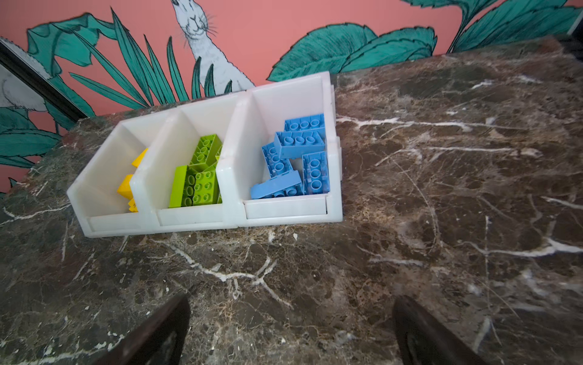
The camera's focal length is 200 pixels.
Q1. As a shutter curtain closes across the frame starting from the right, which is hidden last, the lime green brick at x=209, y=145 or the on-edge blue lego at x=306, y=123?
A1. the lime green brick

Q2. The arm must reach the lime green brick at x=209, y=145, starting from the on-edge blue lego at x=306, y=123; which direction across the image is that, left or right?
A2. left

